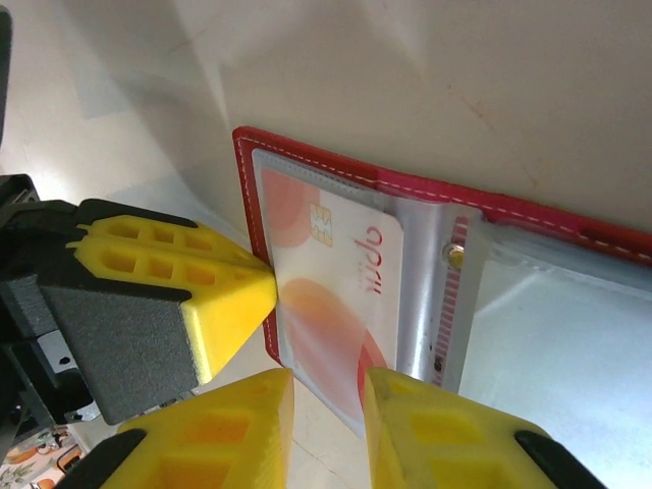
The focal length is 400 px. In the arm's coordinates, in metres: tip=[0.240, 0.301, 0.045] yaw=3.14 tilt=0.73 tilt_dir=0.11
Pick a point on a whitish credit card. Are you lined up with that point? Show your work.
Whitish credit card: at (336, 286)
Going straight down, the gripper lands at: (388, 333)
Error right in the image ≈ -0.019 m
Error up in the image ≈ 0.006 m
Image right, in the arm's axes = (cos(yaw), sin(yaw)) = (cos(3.14), sin(3.14)) = (-1.000, 0.002)
Image up, in the arm's axes = (-sin(yaw), cos(yaw)) = (-0.002, -1.000)
Move = error right × image right + error up × image up = -0.019 × (-1.000, 0.002) + 0.006 × (-0.002, -1.000) = (0.019, -0.006) m
Target = tip + move = (0.240, 0.301) + (0.019, -0.006) = (0.259, 0.295) m
Length of the move = √(0.019² + (-0.006)²) = 0.01992 m
Lined up (within 0.02 m)? 0.01992 < 0.02, so yes
